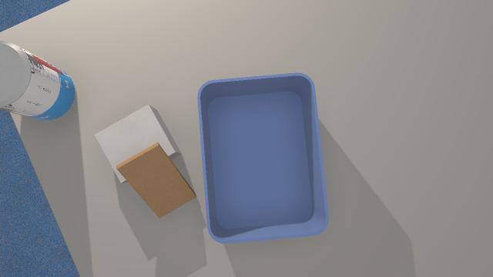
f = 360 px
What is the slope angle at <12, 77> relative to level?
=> About 0°
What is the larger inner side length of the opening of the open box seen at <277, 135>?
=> About 17.7 cm
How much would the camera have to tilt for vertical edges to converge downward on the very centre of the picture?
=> About 5°
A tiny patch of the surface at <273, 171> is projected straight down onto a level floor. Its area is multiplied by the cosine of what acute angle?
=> About 0°
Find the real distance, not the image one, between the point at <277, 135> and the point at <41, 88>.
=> About 29.2 cm
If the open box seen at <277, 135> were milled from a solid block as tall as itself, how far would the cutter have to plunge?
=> About 8.2 cm
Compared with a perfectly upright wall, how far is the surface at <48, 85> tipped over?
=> About 0°
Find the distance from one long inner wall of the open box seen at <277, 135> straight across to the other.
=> About 12.8 cm
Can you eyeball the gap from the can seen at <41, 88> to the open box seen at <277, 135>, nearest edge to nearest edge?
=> About 17.9 cm
